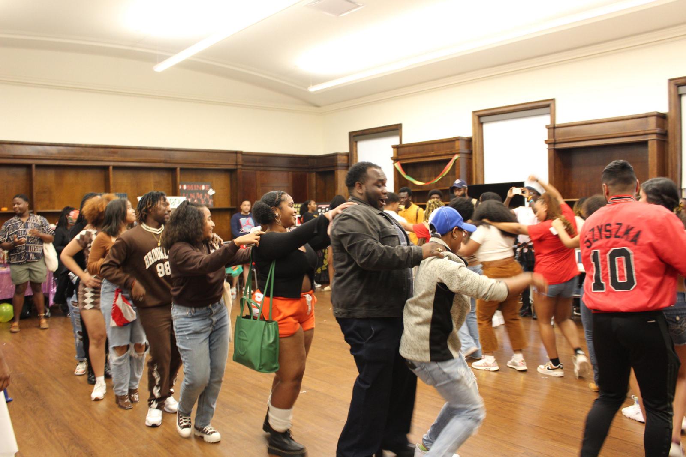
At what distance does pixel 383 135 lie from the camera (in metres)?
11.6

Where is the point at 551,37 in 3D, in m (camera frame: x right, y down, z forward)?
(3.01, -2.77, 8.02)

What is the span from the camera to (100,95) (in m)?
10.0

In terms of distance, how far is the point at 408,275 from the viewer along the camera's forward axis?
2.71m

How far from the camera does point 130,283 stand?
3564 mm

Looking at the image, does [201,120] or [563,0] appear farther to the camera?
[201,120]

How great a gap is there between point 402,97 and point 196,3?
4808mm

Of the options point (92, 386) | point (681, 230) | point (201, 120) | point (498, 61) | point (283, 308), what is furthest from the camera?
point (201, 120)

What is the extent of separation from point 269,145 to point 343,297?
9914 mm

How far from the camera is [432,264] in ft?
7.83

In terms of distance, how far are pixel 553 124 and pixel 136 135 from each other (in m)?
7.37

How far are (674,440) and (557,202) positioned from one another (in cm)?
181

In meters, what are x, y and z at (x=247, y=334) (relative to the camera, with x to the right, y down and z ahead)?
(-0.51, 0.57, 2.97)

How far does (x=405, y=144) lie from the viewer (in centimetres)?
1059

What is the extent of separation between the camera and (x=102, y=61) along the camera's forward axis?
995 cm

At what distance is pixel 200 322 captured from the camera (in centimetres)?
324

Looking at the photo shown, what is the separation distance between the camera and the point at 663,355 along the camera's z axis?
2.38 meters

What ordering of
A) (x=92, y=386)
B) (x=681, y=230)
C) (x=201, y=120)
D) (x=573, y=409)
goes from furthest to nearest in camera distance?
1. (x=201, y=120)
2. (x=92, y=386)
3. (x=573, y=409)
4. (x=681, y=230)

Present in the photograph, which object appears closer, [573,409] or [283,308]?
[283,308]

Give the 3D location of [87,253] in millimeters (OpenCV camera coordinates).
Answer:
(-1996, 194, 4324)

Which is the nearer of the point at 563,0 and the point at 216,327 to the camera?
the point at 216,327

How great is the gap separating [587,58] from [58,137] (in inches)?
344

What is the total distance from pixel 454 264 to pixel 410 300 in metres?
0.27
